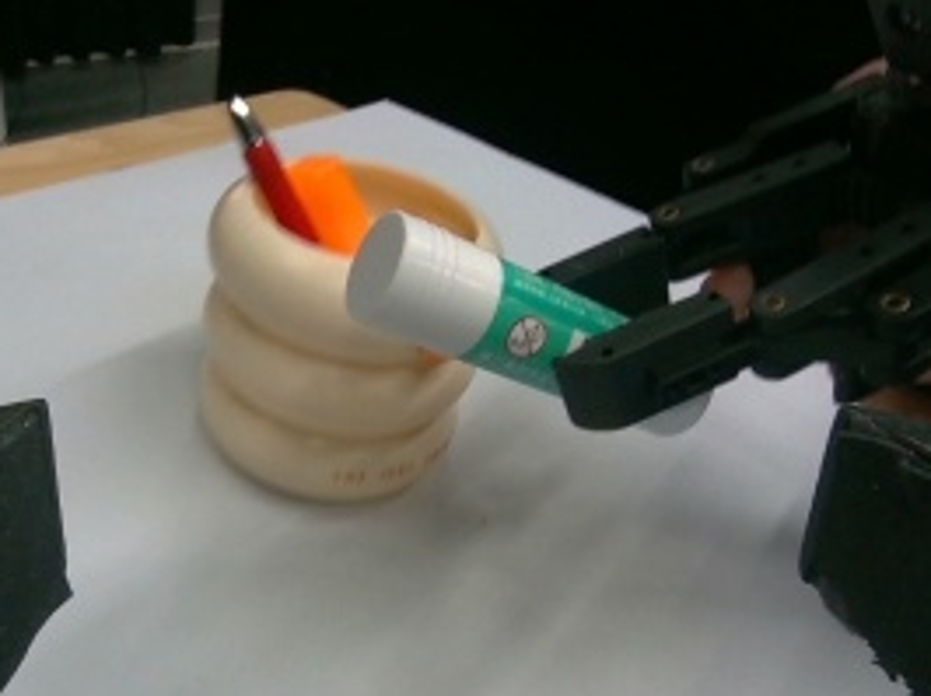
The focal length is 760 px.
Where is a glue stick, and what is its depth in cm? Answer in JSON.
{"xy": [446, 295], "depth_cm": 15.9}
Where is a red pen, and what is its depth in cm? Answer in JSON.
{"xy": [260, 155], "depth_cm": 24.9}
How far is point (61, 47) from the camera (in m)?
2.227
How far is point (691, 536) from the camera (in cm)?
30.8
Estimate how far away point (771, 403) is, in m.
0.397
